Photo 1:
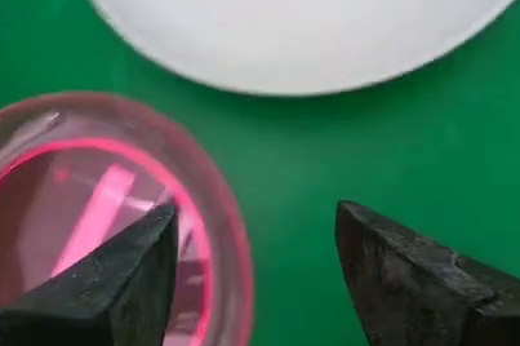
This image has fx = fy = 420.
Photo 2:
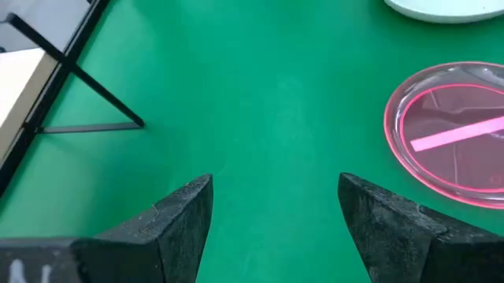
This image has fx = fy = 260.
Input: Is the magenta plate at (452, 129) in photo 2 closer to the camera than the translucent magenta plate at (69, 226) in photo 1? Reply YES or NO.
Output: NO
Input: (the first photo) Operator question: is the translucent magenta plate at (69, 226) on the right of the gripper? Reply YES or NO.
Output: NO
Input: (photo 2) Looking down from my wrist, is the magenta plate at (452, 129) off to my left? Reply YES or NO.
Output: NO
